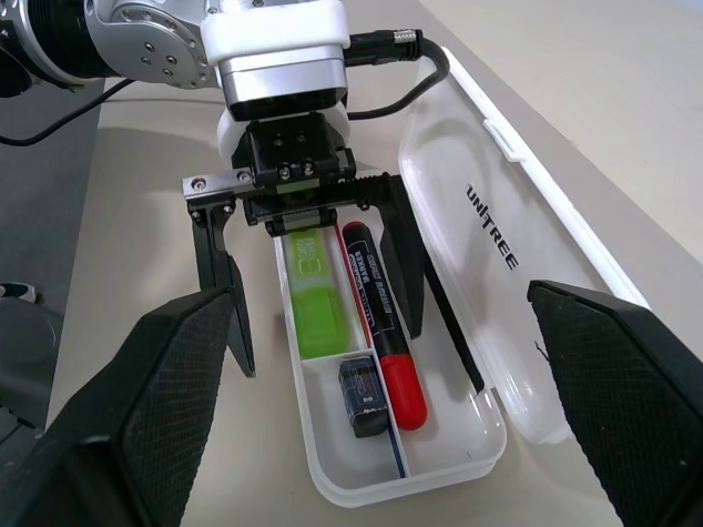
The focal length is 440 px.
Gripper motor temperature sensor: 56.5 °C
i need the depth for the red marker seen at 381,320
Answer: It's about 217 millimetres away.
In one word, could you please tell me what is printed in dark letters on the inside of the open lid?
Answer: Unitree
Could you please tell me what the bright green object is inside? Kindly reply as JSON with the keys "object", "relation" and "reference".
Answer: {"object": "bright green object", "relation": "in", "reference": "open white case"}
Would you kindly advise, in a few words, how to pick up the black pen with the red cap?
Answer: Grip gently around its barrel
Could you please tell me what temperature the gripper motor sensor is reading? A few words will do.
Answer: It reads 56.5 °C
